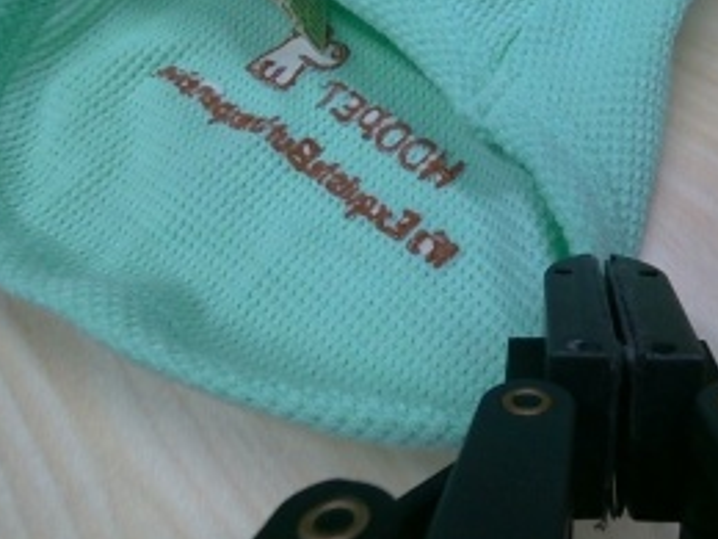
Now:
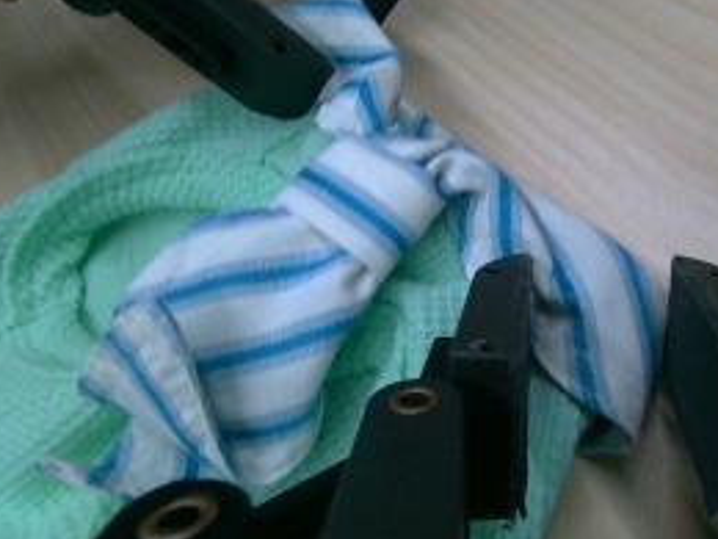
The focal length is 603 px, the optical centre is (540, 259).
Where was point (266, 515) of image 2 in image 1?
on the gripper
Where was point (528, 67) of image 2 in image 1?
out of view
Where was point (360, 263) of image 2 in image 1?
out of view
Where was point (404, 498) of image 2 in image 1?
on the gripper
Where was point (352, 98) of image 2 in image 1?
out of view
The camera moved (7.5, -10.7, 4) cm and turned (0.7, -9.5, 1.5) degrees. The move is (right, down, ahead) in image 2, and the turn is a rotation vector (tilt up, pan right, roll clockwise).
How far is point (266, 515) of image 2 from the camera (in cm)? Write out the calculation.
Match in image 1: it moves with the camera, so can't triangulate
Estimated depth ≈ 6.0 cm
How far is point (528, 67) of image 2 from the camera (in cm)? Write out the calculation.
Match in image 1: out of view, so can't triangulate
Estimated depth ≈ 16.3 cm
